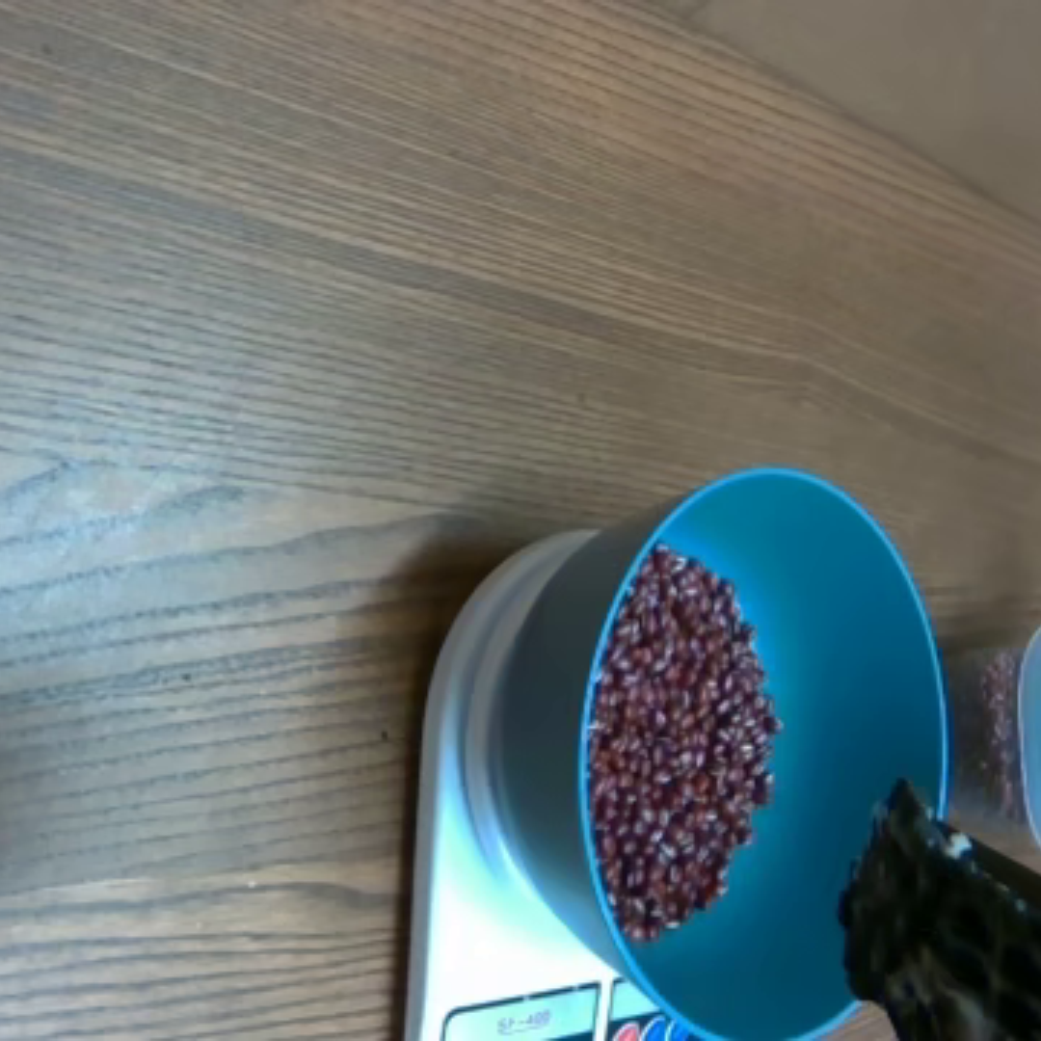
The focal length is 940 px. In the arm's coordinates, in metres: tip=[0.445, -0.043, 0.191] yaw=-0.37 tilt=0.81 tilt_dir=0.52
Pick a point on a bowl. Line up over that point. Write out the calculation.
Bowl: at (738, 973)
Going straight down, the gripper lands at: (31, 728)
Gap right in the picture: about 0.203 m
Gap up in the picture: about -0.079 m
Picture right, in the arm's axes = (cos(yaw), sin(yaw)) = (cos(-0.37), sin(-0.37)) = (0.932, -0.362)
Picture up, in the arm's axes = (-sin(yaw), cos(yaw)) = (0.362, 0.932)
Move = gap right * picture right + gap up * picture up = 0.203 * (0.932, -0.362) + (-0.079) * (0.362, 0.932) = (0.161, -0.147) m
New position = tip + move = (0.445, -0.043) + (0.161, -0.147) = (0.606, -0.190) m
Distance to move = sqrt(0.161^2 + (-0.147)^2) = 0.218 m
Lined up before moving (within 0.02 m)? 0.218 >= 0.02, so no
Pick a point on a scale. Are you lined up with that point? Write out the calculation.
Scale: at (507, 981)
Going straight down, the gripper lands at: (31, 728)
Gap right in the picture: about 0.149 m
Gap up in the picture: about -0.086 m
Picture right, in the arm's axes = (cos(yaw), sin(yaw)) = (cos(-0.37), sin(-0.37)) = (0.932, -0.362)
Picture up, in the arm's axes = (-sin(yaw), cos(yaw)) = (0.362, 0.932)
Move = gap right * picture right + gap up * picture up = 0.149 * (0.932, -0.362) + (-0.086) * (0.362, 0.932) = (0.108, -0.134) m
New position = tip + move = (0.445, -0.043) + (0.108, -0.134) = (0.553, -0.177) m
Distance to move = sqrt(0.108^2 + (-0.134)^2) = 0.172 m
Lined up (within 0.02 m)? 0.172 >= 0.02, so no
